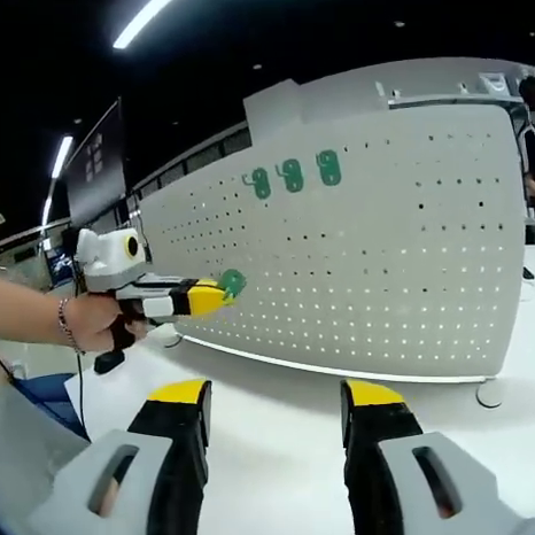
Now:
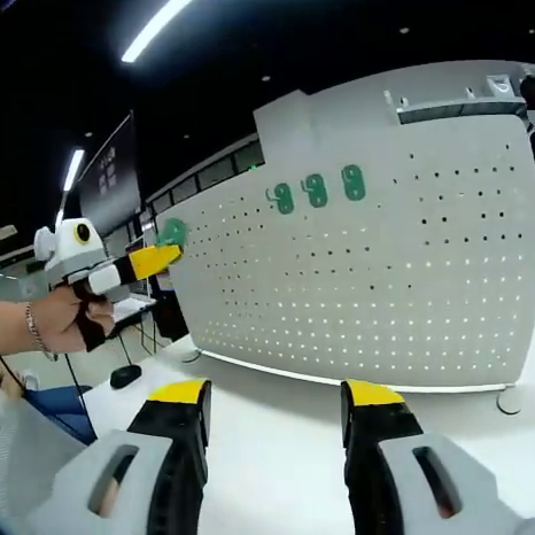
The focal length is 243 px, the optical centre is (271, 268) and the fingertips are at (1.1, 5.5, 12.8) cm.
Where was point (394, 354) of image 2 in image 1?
[370, 341]
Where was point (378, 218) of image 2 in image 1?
[356, 204]
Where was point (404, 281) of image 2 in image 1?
[385, 268]
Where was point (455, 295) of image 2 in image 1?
[434, 283]
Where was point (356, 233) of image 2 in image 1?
[333, 218]
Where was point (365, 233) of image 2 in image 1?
[343, 218]
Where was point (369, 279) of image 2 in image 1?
[348, 265]
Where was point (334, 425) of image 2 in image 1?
[322, 414]
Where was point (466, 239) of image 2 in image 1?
[444, 227]
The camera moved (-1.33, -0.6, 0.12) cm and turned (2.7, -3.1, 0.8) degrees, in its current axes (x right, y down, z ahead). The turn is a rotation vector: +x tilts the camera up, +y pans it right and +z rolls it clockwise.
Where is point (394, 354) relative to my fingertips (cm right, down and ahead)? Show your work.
Same point in image 1: (370, 341)
Lens distortion: too large to triangulate
Depth ≈ 30.4 cm
Right of the camera ≈ 17.8 cm
Down from the camera ≈ 12.4 cm
Offset = (right, down, depth) − fingertips = (17.8, 12.4, 30.4) − (1.1, 5.5, 12.8) = (16.7, 6.9, 17.6) cm
If I closed now, would that point be between the fingertips? no
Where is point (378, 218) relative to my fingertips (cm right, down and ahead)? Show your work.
Same point in image 1: (356, 204)
Lens distortion: small
With the camera's turn undone = (356, 204) rotated by (-2.7, 3.1, -0.8) degrees = (369, 214)
Disparity in x = 369 − 378 = -9 px, too small to triangulate
Depth ≈ 27.0 cm
Right of the camera ≈ 13.0 cm
Down from the camera ≈ -6.0 cm
Offset = (right, down, depth) − fingertips = (13.0, -6.0, 27.0) − (1.1, 5.5, 12.8) = (11.9, -11.5, 14.2) cm
If I closed now, would that point be between the fingertips? no
